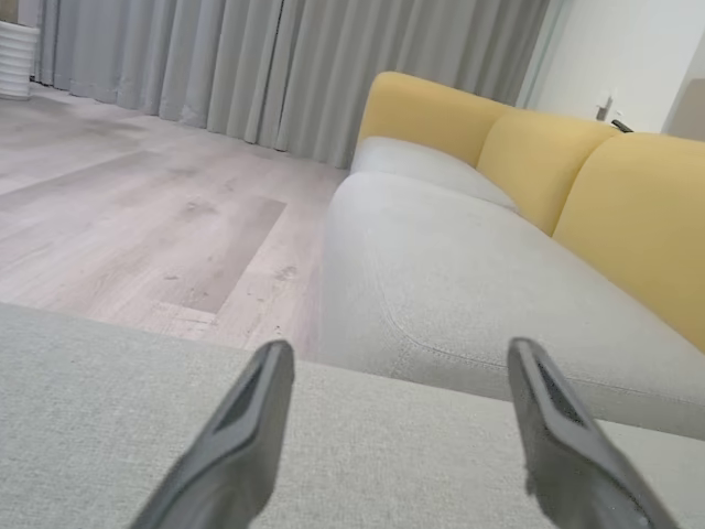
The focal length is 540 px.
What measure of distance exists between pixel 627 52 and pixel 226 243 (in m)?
1.751

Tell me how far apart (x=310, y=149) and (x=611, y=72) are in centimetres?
199.3

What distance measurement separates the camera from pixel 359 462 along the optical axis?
29.6 centimetres

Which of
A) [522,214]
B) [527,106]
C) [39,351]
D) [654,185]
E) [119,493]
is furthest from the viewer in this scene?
[527,106]

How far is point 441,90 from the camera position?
9.272 feet

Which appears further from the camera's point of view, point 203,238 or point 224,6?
point 224,6

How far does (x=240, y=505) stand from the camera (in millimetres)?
74

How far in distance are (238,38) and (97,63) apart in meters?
0.898

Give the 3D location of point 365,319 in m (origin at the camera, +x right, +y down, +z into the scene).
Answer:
(0.017, 0.070, 0.689)

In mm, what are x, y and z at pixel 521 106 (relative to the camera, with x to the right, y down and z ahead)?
(1078, -1007, 3437)

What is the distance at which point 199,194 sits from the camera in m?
2.168

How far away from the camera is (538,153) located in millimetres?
1932

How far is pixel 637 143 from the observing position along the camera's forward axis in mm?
1367

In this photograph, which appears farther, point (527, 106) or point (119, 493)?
point (527, 106)

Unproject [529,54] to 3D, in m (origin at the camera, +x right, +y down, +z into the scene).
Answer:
(1.143, -1.355, 3.499)

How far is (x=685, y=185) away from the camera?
1.065 meters

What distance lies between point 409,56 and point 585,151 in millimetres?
2156

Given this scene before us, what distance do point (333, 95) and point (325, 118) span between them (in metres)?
0.152

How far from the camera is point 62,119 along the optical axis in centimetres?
277.6

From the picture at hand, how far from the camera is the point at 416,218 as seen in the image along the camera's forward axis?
3.429 feet

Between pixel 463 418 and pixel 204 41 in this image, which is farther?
pixel 204 41

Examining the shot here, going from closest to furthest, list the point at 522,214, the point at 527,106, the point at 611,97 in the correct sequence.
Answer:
1. the point at 522,214
2. the point at 611,97
3. the point at 527,106

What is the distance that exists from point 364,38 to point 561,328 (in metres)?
3.198
